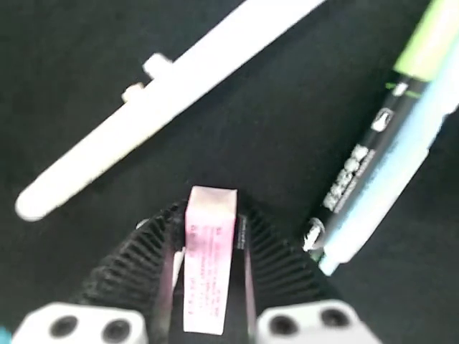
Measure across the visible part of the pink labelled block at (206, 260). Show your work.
Real span ≈ 1.7 cm
Edge pixels: (184, 258), (230, 263)
Span in the image = sqrt((230 - 184)^2 + (263 - 258)^2) = 46 px
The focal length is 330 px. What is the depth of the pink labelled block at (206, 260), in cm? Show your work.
Depth = focal length * real span / span in the image = 330 * 1.7 / 46 = 12.2 cm
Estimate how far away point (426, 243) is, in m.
0.13
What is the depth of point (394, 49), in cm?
9.5
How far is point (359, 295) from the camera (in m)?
0.14
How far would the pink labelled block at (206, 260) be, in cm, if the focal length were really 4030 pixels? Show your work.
Depth = focal length * real span / span in the image = 4030 * 1.7 / 46 = 148.9 cm
